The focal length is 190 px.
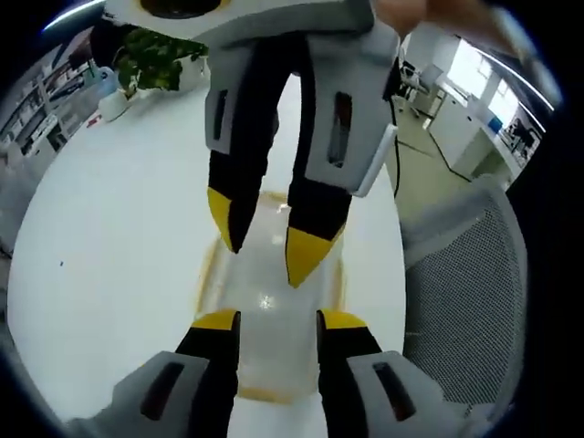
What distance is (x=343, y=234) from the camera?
0.251 metres

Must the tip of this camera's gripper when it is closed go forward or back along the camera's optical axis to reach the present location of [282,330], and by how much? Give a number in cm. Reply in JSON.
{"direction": "forward", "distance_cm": 6.2}

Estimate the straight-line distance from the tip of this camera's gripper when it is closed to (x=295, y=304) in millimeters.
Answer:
91

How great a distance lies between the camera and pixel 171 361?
0.150ft

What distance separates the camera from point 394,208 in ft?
0.934

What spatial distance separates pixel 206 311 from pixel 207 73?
62.1 centimetres

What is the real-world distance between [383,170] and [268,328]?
0.327 metres

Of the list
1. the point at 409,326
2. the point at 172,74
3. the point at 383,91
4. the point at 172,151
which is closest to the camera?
the point at 383,91

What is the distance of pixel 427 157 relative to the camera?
1.695 metres

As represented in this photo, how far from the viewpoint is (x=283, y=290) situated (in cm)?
20.9

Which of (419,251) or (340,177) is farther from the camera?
(419,251)

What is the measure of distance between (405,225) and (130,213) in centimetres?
44.6

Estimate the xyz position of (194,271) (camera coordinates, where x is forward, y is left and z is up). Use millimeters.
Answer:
(209, 111, -61)

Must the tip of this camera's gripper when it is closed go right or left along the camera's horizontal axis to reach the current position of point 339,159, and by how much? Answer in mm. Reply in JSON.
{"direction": "right", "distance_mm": 22}

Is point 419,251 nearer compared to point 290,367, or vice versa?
point 290,367

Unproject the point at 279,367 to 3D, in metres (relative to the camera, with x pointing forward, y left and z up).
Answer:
(0.165, 0.008, -0.159)

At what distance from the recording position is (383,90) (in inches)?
1.88

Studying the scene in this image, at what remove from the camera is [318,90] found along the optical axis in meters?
0.057

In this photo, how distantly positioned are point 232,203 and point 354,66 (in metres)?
0.088

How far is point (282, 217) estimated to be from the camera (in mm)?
256

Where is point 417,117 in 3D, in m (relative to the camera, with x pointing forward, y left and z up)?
(2.229, -2.072, 1.641)

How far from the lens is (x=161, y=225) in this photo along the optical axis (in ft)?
0.764

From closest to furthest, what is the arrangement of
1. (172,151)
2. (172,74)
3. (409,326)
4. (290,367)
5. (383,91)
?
(383,91)
(290,367)
(409,326)
(172,151)
(172,74)

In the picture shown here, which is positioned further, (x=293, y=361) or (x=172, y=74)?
(x=172, y=74)

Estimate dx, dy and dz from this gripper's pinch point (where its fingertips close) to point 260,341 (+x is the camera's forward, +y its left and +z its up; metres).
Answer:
(0.054, 0.026, -0.081)

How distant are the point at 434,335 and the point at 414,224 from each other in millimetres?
173
